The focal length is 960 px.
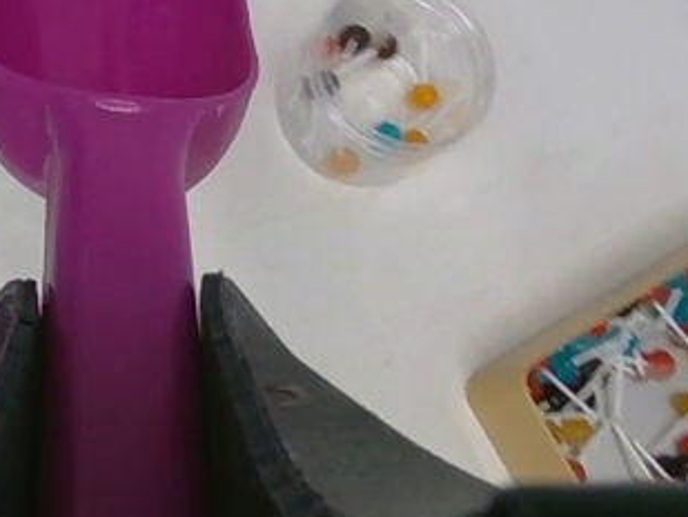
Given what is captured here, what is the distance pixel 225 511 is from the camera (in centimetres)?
10.1

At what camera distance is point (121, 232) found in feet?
0.462

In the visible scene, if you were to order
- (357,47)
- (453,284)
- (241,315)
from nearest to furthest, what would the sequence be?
(241,315) → (357,47) → (453,284)

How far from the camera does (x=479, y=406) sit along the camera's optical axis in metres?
0.469

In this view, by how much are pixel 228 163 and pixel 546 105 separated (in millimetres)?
176

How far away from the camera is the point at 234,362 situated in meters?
0.108

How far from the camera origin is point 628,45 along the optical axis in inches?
21.97

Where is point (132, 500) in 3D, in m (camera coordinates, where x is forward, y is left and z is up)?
(0.122, 0.027, -0.031)

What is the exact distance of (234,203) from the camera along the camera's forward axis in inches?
18.01

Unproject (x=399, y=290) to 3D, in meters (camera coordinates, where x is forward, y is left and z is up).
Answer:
(0.477, -0.024, -0.015)

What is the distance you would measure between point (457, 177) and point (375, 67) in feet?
0.255

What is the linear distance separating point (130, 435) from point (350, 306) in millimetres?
343

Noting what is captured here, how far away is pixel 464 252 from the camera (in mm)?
494

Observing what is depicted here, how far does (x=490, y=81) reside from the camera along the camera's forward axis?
45.5cm

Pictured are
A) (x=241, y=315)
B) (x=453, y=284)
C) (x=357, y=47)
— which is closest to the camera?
(x=241, y=315)

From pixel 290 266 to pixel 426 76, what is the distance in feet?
0.361

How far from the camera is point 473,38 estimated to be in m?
0.459

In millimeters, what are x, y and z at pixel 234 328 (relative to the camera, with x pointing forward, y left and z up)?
(119, 14, -9)

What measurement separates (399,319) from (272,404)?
38.0 cm

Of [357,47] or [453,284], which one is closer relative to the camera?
[357,47]

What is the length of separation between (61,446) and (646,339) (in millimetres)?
426
